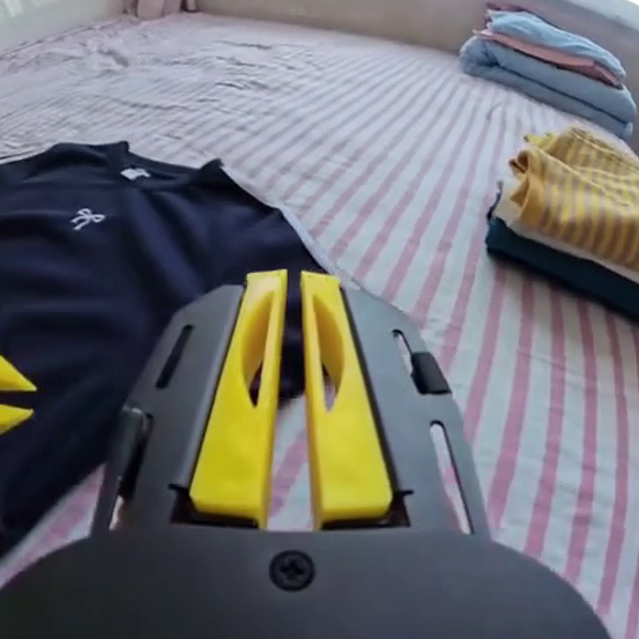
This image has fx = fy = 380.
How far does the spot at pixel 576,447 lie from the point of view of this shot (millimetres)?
246 millimetres.
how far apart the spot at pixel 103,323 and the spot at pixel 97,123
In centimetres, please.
54.1 centimetres.
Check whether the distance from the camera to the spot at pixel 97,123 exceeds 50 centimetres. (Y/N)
Y.
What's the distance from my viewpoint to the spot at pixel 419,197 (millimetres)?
472 millimetres.
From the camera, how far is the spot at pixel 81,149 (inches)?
18.6 inches.
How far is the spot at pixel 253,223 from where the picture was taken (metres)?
0.385 metres.
